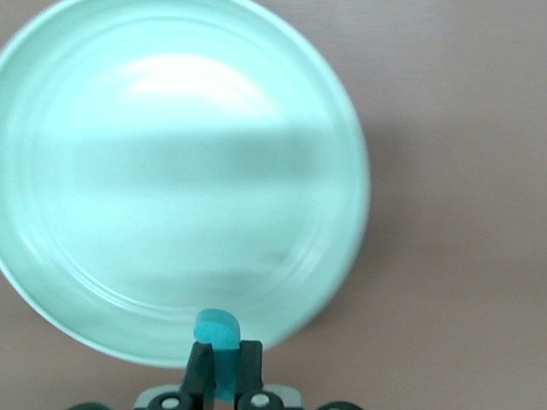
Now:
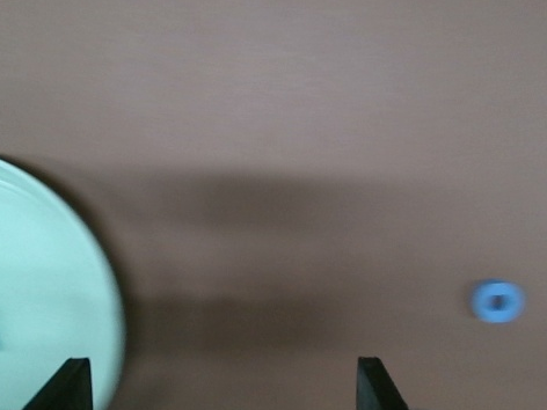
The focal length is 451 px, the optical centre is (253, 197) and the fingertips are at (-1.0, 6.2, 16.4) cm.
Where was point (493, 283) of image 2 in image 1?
out of view
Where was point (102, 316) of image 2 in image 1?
[338, 144]
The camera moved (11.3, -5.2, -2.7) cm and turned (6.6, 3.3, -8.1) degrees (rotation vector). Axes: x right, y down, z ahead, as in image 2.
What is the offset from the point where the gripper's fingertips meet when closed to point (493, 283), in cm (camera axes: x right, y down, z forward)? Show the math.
Match in image 1: out of view, so can't triangulate
Estimated depth ≈ 26.2 cm
Right of the camera = (x - centre x) · depth / focal length = (493 - 253) · 26.2 / 451 = 13.9 cm
Down from the camera = (y - centre y) · depth / focal length = (283 - 197) · 26.2 / 451 = 5.0 cm
From the fingertips = (right, down, depth) - fingertips = (13.9, 5.0, 26.2) - (-1.0, 6.2, 16.4) = (14.9, -1.2, 9.8) cm
Between the fingers? no
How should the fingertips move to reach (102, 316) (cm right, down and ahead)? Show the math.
Match in image 1: (338, 144)
Lens distortion: small
With the camera's turn undone = (338, 144) rotated by (-6.6, -3.3, 8.1) degrees = (314, 207)
Shift in x = 314 - 102 = 212 px
Pixels from centre = 314 - 253 = 61 px
Depth = (focal length · move right - pixels from centre · move ahead) / shift = (451 · 11.3 - 61 · (-2.7)) / 212 = (5096.3 - (-164.7)) / 212 = 5261 / 212 = 24.8 cm
Right of the camera = (x - centre x) · depth / focal length = (102 - 253) · 24.8 / 451 = -8.3 cm
Down from the camera = (y - centre y) · depth / focal length = (316 - 197) · 24.8 / 451 = 6.5 cm
From the fingertips = (right, down, depth) - fingertips = (-8.3, 6.5, 24.8) - (-1.0, 6.2, 16.4) = (-7.3, 0.3, 8.4) cm
Between the fingers? no
